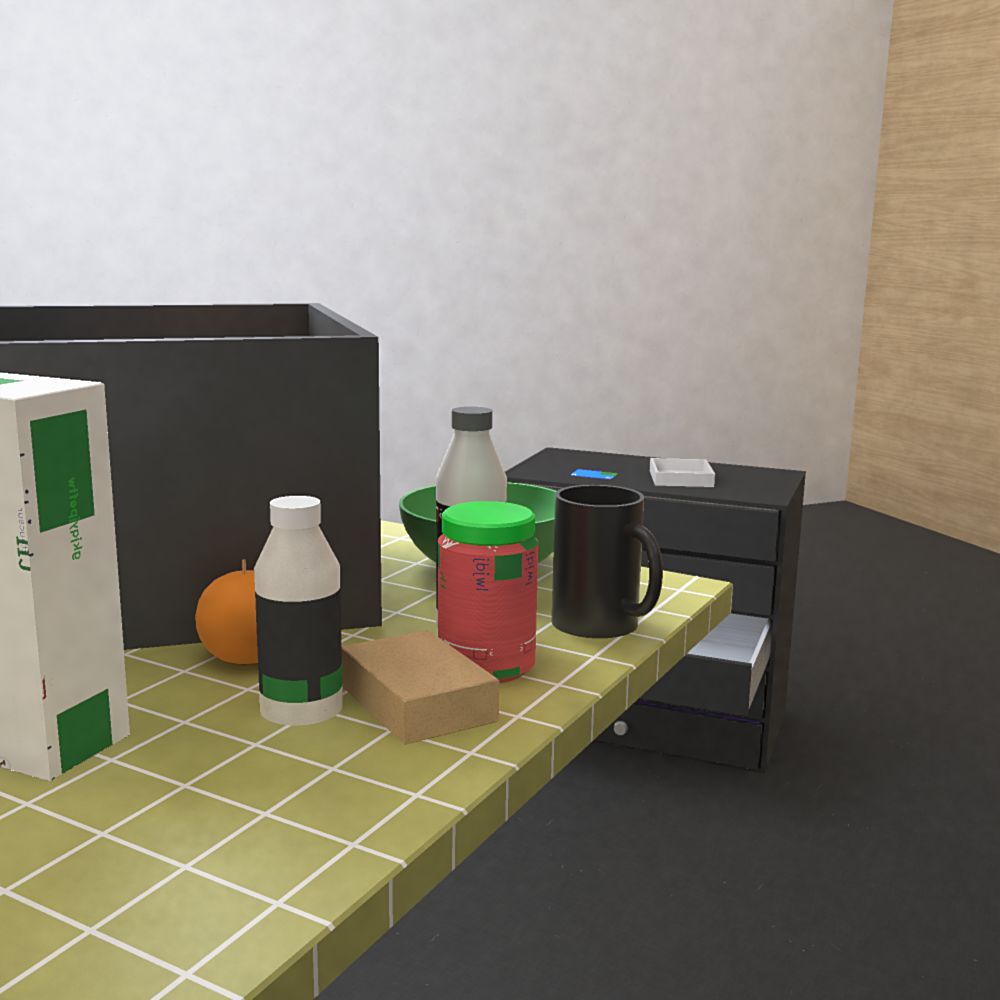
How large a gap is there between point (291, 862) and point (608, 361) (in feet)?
10.922

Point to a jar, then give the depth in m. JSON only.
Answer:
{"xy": [489, 585], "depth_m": 0.730}

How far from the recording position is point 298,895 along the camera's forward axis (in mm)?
519

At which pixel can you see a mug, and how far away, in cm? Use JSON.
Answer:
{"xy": [601, 561], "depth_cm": 82.2}

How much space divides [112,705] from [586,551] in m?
0.345

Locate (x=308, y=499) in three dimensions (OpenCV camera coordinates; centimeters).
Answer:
(-11.7, 0.0, 68.6)

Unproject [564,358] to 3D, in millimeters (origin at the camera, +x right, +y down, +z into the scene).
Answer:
(214, -469, 3706)

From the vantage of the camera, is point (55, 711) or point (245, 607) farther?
point (245, 607)

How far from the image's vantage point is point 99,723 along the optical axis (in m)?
0.646

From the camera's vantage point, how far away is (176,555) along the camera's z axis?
0.795m

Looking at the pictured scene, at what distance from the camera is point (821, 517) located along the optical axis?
4098mm

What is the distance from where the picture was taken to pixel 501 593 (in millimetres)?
732

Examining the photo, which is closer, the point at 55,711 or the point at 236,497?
the point at 55,711

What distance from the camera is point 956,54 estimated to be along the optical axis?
144.65 inches

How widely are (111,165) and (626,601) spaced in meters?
2.645

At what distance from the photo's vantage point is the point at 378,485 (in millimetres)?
826

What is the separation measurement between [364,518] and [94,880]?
1.169ft

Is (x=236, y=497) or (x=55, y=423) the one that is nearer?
(x=55, y=423)

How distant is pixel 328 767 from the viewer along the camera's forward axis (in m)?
0.638
